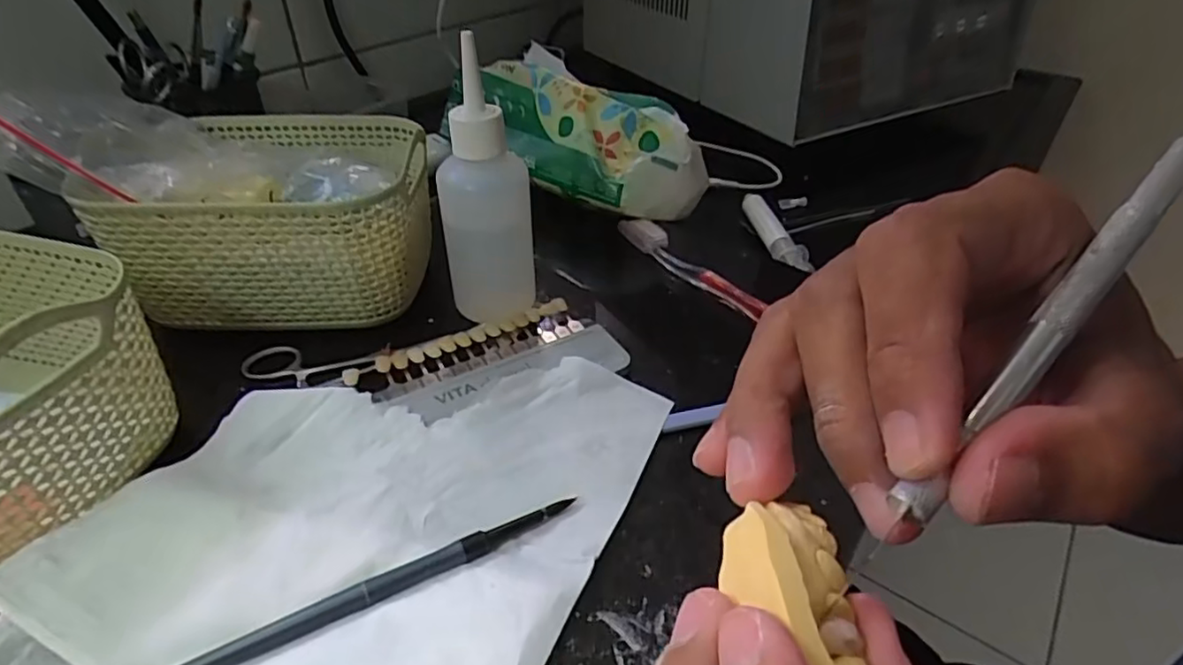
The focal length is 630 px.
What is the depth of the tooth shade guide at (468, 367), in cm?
32.7
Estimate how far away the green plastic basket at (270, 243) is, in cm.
36.3
